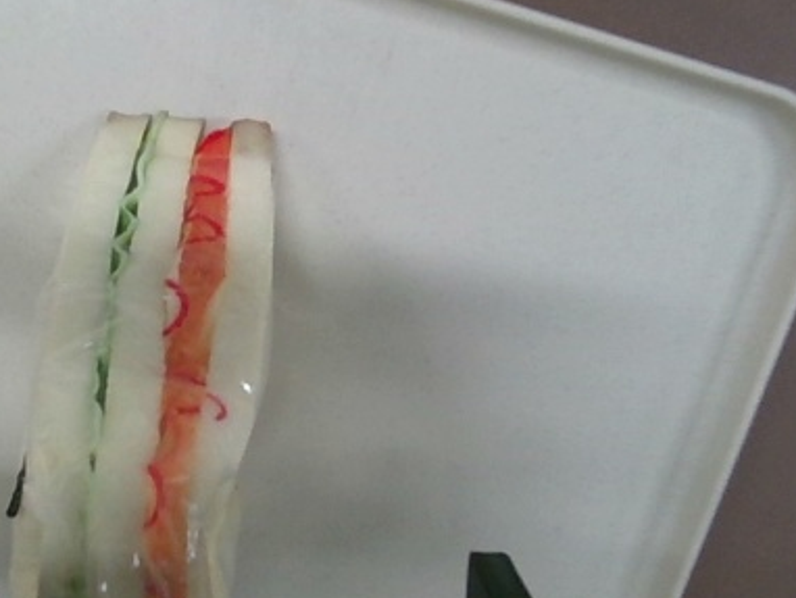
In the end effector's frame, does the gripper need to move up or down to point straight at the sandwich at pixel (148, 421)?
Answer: up
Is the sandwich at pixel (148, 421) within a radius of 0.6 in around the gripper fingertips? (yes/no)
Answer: no
